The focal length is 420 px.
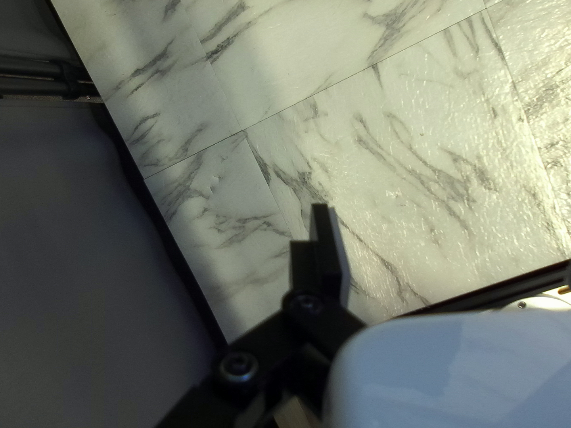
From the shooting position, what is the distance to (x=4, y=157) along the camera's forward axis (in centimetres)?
42.3

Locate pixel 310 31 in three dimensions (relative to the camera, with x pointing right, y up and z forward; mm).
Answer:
(29, 214, 518)

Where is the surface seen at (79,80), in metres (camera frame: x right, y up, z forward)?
(-0.272, 0.176, 0.570)

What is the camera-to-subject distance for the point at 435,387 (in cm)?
7.0

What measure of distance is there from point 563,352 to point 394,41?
0.491m

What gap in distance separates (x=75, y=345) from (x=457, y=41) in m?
0.516

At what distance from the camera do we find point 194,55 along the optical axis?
54.4 centimetres

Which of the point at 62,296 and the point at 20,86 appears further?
the point at 20,86

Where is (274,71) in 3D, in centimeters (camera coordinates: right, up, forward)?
(-1.3, 17.4, 53.4)

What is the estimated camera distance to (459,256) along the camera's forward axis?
54.8 cm

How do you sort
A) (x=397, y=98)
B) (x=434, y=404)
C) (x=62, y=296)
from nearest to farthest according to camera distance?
(x=434, y=404) → (x=62, y=296) → (x=397, y=98)

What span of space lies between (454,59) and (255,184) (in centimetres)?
27.6

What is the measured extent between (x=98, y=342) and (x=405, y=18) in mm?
486

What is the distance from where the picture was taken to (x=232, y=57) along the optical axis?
538 mm

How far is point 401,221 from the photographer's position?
0.550 metres

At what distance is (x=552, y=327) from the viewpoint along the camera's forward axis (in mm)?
80

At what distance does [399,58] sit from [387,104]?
0.052 m

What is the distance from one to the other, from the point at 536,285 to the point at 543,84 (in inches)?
9.53

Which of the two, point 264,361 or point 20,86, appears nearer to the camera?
point 264,361

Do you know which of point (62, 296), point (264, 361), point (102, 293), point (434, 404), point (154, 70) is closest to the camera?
point (434, 404)

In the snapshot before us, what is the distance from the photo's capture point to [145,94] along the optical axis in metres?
0.564

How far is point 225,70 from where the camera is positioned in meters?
0.543

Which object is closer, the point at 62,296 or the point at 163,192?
the point at 62,296
